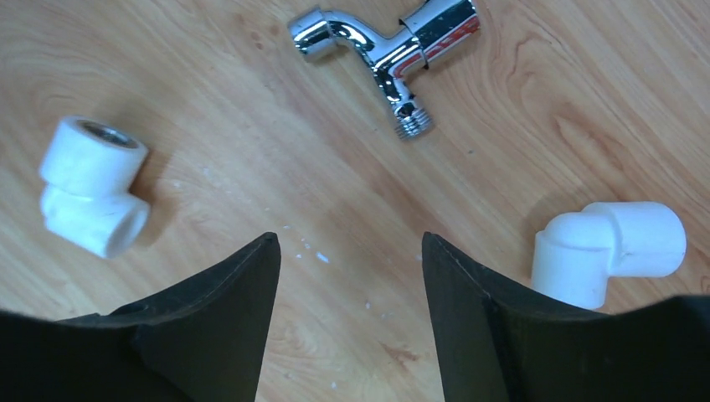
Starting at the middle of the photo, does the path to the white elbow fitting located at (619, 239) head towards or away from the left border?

Away from

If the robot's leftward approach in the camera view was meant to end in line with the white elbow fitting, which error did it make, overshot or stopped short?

Overshot

